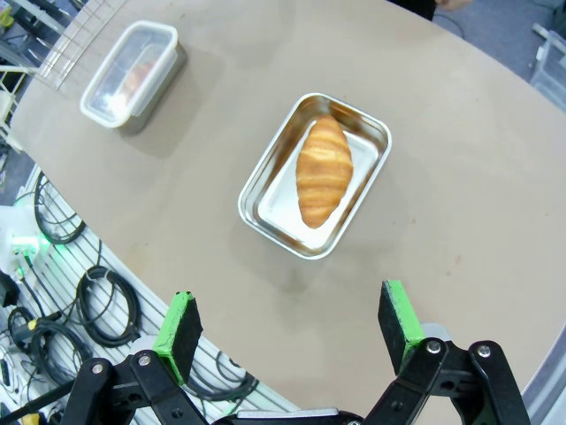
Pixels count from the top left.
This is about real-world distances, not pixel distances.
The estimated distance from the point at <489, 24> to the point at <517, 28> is 21 cm.
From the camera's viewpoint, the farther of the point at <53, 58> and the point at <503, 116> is the point at <53, 58>.
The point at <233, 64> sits 46 cm from the camera.
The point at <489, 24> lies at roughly 131 cm from the camera.
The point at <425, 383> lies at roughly 8 cm from the camera.
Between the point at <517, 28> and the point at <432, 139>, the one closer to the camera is the point at <432, 139>.
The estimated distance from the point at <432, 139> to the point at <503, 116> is 13 cm.
